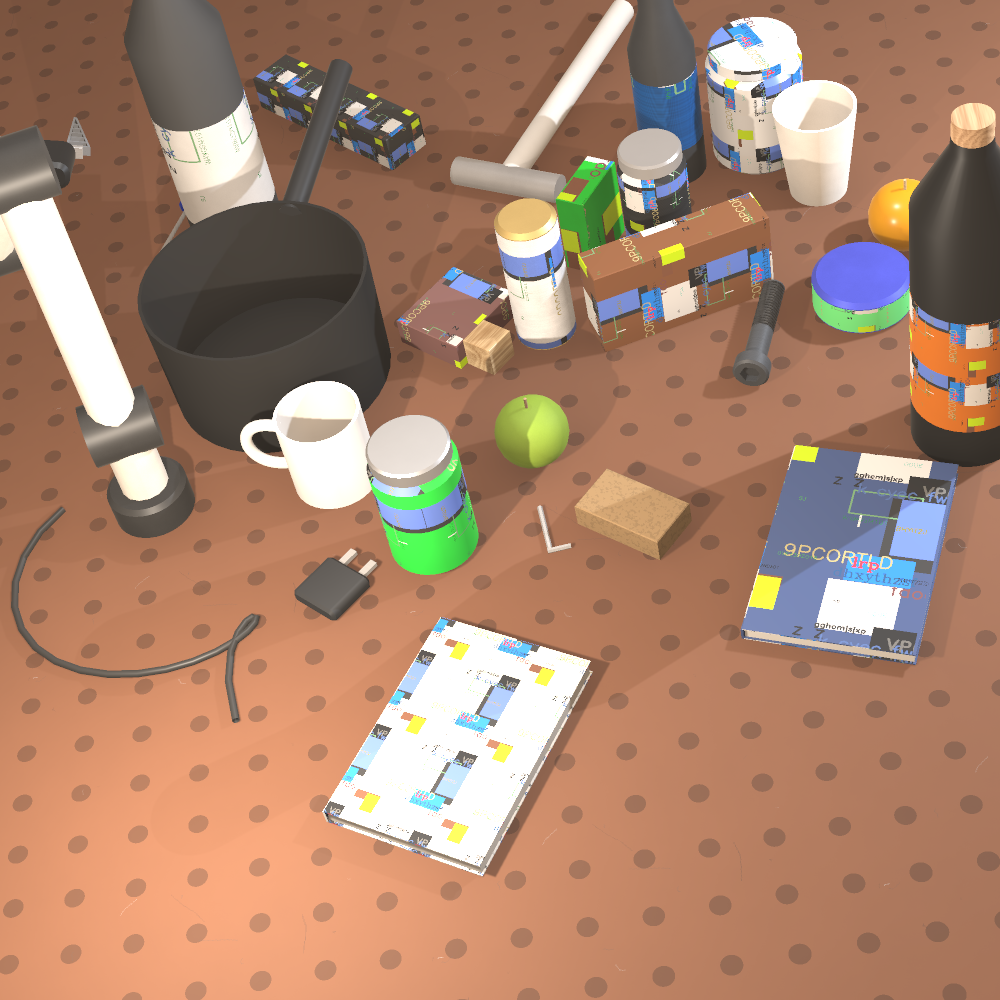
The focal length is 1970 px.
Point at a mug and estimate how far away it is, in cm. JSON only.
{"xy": [323, 462], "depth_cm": 159.4}
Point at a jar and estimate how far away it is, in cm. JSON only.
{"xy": [749, 90], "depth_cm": 175.4}
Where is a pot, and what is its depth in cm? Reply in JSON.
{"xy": [267, 301], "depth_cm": 181.4}
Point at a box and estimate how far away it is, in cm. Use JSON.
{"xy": [453, 315], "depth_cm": 172.9}
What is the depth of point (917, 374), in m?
1.517
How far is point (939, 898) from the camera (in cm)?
131.1
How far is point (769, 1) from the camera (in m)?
2.009
